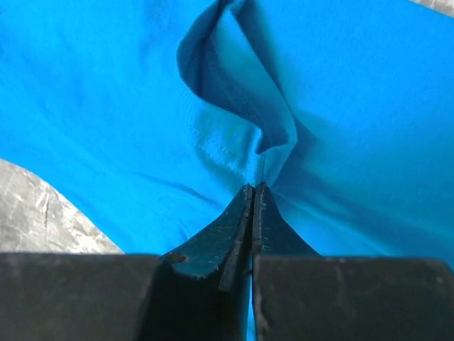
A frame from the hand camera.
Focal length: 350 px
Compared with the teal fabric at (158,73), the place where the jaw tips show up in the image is lower.
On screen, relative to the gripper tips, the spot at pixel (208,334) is lower.
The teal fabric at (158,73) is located 3 inches from the end effector's fingertips.
